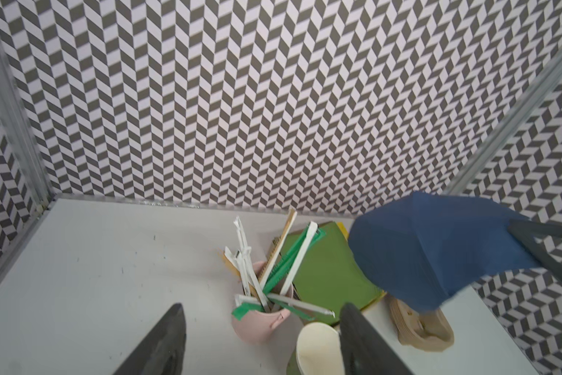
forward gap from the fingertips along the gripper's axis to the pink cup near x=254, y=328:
8.1 in.
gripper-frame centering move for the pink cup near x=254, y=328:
0.1 in to the right / 13.2 in down.
